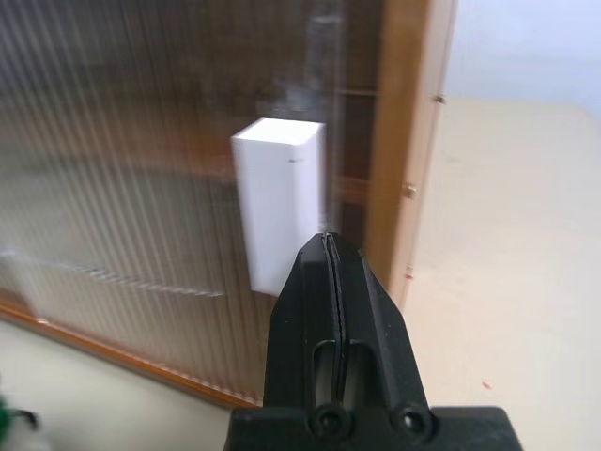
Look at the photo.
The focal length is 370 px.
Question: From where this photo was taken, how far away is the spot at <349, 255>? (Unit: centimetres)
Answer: ~8.9 centimetres

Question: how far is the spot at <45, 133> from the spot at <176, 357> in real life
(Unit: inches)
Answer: ~4.9 inches

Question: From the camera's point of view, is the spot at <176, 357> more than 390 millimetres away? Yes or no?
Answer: no

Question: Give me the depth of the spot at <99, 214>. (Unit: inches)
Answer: ~5.9 inches

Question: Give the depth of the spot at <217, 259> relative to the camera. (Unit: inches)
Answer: ~5.4 inches

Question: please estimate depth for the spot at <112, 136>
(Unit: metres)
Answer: ~0.128 metres

